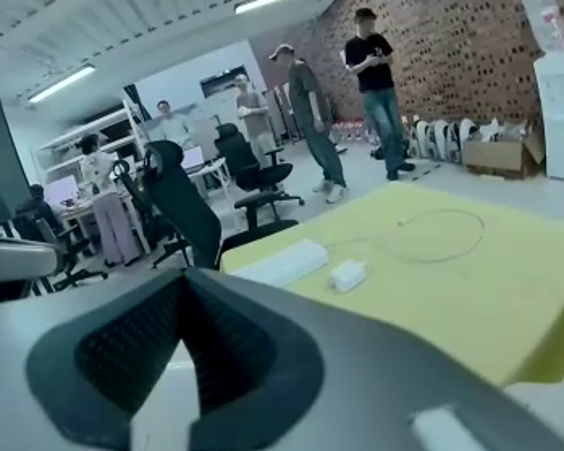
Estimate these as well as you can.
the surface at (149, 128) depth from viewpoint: 10.8 feet
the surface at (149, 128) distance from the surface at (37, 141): 6.8 feet
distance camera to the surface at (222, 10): 8.6 feet
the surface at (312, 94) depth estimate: 7.4 feet
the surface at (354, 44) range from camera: 7.3 feet
